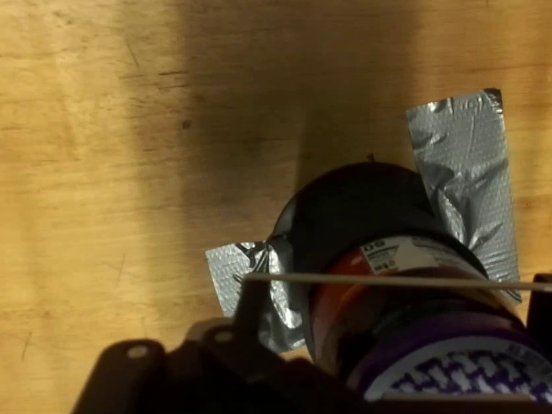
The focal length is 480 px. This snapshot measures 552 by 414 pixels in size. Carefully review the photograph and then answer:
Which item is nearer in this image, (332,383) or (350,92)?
(332,383)

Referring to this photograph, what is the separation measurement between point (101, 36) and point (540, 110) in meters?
0.215

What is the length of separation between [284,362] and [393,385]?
4.4cm

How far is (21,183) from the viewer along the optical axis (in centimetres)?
24.5

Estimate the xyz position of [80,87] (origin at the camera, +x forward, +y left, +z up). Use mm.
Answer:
(233, 90, 55)

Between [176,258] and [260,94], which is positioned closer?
[260,94]

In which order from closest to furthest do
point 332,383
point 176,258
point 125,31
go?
1. point 332,383
2. point 125,31
3. point 176,258

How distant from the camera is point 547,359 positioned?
123 millimetres

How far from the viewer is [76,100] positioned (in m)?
0.235

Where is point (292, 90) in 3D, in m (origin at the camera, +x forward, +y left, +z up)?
(0.235, -0.008, 0.056)

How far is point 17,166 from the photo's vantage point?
0.243 metres

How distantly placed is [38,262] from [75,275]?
19 mm

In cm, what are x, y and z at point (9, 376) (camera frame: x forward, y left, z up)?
(27.6, 14.7, -9.4)

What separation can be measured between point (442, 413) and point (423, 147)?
6.88 inches

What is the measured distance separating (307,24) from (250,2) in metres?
0.027

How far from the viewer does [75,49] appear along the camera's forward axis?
0.748 ft

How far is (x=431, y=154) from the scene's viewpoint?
0.244 m

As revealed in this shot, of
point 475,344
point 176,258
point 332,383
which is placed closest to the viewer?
point 332,383

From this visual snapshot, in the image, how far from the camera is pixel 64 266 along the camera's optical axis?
0.259m

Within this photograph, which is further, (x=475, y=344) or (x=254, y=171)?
(x=254, y=171)

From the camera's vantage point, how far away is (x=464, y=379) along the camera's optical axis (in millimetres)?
123

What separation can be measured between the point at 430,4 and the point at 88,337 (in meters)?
0.245

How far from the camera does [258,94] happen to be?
23.5 cm
